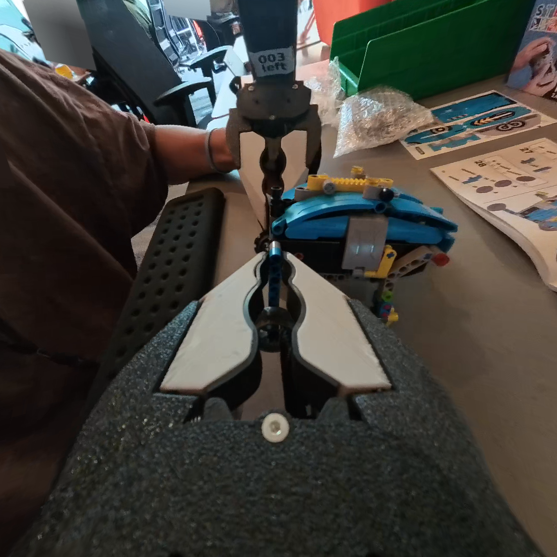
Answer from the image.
Prompt: Let me know the depth of the surface at (201, 290). In mm, please. Number only.
Response: 253

Prompt: Give the depth of the surface at (165, 32) relative to the camera. In mm, please. Number only.
Response: 3302

Prompt: Tell me whether the surface at (2, 362) is closer to the camera than the surface at (197, 101). Yes or no?
Response: Yes

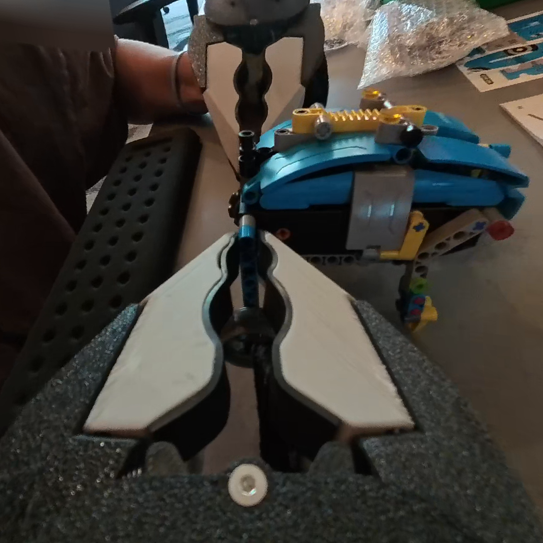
Prompt: Let me know the depth of the surface at (129, 136). In mm, please. Number only.
Response: 450

Prompt: Give the depth of the surface at (366, 21) relative to the camera. In mm, please. Number only.
Response: 420

Prompt: Tell me whether the surface at (92, 179) is closer to the camera than the surface at (44, 176). Yes or no?
Response: No

